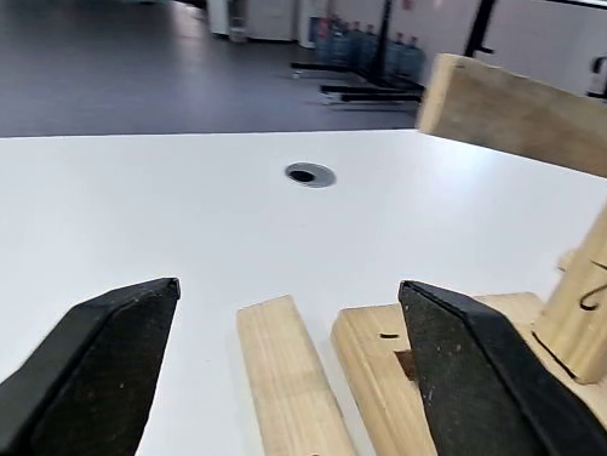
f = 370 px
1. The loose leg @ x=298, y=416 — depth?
15.9 centimeters
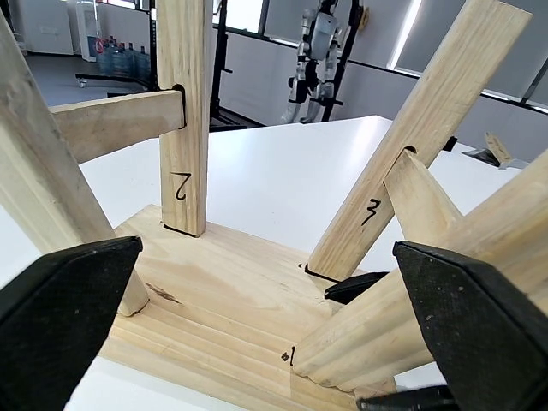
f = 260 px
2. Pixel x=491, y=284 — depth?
6.1 centimeters
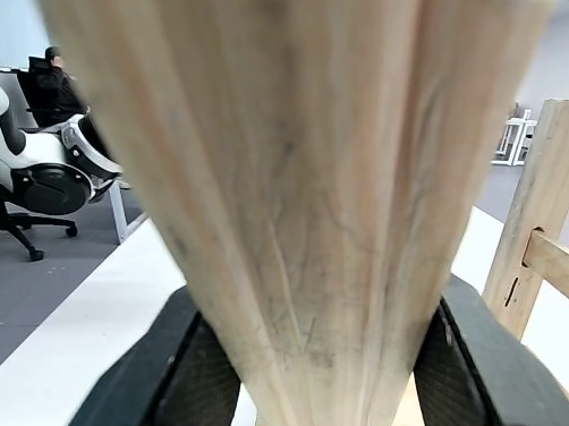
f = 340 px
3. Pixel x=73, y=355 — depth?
32.3 centimeters
